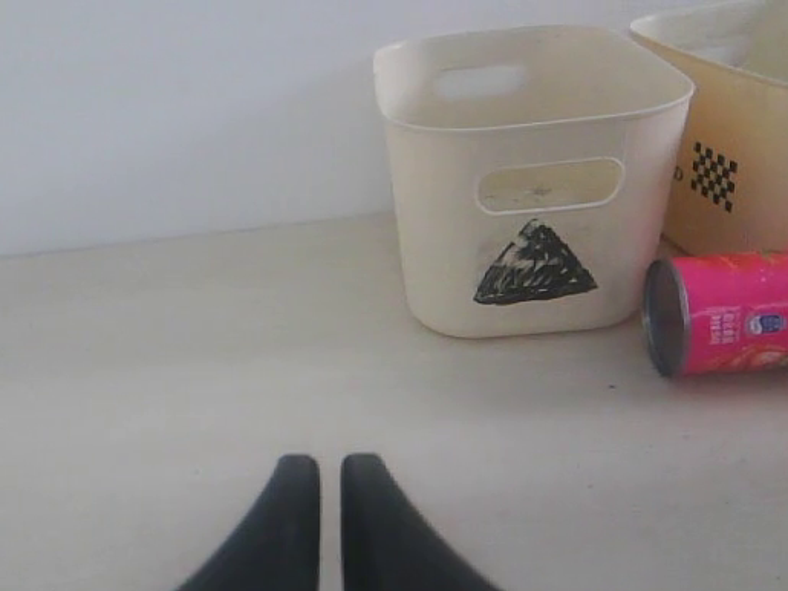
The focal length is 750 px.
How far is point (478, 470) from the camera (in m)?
0.383
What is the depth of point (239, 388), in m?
0.464
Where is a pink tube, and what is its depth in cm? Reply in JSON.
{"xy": [742, 311], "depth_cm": 36.7}
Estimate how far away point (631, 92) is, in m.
0.503
